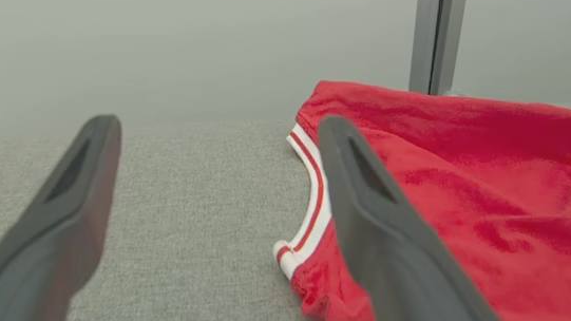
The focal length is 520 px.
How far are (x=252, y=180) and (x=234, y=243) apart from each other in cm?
6.7

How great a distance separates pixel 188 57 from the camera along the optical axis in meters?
0.70

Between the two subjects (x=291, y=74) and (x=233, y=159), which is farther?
(x=291, y=74)

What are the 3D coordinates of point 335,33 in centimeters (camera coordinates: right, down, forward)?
(6.8, -17.3, 69.6)

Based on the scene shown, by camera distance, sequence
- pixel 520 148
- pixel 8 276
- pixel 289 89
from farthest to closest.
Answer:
pixel 289 89, pixel 520 148, pixel 8 276

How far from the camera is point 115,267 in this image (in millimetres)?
286

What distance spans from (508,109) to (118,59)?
520 mm

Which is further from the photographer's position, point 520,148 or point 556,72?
point 556,72

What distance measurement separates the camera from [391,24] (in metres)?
0.70

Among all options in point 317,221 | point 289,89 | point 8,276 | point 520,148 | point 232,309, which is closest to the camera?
point 8,276

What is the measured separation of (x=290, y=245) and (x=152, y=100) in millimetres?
496

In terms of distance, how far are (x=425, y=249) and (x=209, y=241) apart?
237 millimetres

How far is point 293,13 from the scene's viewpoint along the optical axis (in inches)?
26.61

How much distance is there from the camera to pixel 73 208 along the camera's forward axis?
0.254 feet

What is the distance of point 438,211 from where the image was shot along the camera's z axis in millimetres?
309

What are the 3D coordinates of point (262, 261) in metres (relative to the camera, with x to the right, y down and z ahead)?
(-0.013, 0.054, 0.289)

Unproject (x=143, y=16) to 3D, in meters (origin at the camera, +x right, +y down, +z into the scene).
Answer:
(-0.190, -0.191, 0.659)

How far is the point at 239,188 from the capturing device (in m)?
0.35

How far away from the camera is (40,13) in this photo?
645 millimetres

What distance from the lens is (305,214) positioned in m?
0.32

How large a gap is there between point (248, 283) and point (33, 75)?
56.4cm

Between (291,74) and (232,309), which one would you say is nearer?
(232,309)

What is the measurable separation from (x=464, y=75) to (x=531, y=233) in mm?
505
